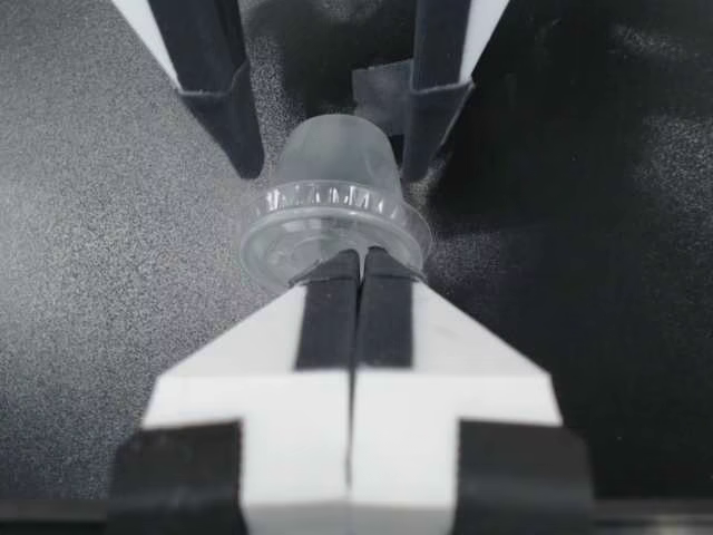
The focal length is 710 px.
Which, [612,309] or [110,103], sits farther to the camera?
[110,103]

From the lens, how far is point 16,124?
237 millimetres

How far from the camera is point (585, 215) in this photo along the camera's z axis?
0.594 ft

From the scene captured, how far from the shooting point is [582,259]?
17.9 centimetres

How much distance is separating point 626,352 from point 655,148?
0.172 feet

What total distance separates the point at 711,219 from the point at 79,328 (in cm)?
17.8

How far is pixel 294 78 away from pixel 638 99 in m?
0.097

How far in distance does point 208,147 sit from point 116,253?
4.3 cm

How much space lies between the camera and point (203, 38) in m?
0.132

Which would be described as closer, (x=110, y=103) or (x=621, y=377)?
(x=621, y=377)

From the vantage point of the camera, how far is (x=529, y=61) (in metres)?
0.192

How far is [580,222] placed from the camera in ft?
0.593

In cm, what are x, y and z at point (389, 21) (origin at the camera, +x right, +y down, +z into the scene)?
(1.1, -7.5, 20.7)

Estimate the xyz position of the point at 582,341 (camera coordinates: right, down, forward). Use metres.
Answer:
(0.056, 0.016, 0.174)

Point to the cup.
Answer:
(335, 168)

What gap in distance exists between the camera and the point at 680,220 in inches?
6.87

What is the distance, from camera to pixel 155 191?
0.709ft
